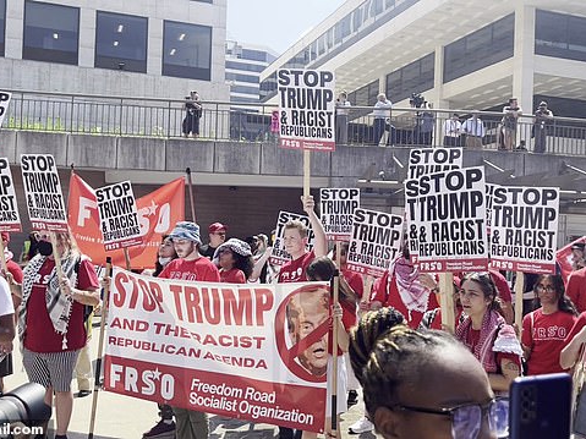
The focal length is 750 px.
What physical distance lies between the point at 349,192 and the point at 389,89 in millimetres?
30066

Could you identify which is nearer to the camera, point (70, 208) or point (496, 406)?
point (496, 406)

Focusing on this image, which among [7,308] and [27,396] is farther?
[7,308]

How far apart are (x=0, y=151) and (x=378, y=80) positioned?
85.6 feet

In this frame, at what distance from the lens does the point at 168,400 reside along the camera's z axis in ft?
19.3

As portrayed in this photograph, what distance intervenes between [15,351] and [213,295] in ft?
22.2

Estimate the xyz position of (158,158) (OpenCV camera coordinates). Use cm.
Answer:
(-325, -148, 1823)

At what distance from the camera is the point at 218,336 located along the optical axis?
19.0 ft

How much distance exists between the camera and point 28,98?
19456 mm

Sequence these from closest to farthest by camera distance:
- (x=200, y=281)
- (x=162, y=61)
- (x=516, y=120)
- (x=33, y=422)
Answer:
(x=33, y=422), (x=200, y=281), (x=516, y=120), (x=162, y=61)

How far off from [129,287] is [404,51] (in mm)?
30842

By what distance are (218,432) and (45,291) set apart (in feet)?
7.14

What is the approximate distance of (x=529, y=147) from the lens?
64.3 ft

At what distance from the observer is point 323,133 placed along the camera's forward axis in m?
8.61

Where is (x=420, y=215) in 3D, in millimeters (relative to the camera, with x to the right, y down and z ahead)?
(1020, -29, 5990)

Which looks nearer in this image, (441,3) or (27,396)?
(27,396)

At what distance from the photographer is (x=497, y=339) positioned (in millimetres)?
4643

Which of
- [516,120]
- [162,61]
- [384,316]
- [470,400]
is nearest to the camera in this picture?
[470,400]

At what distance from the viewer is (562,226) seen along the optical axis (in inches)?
807

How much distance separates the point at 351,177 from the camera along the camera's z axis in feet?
60.6

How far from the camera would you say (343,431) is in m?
7.35

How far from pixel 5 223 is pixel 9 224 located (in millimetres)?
51

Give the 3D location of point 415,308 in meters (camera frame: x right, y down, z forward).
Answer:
(1.22, 0.89, 7.42)
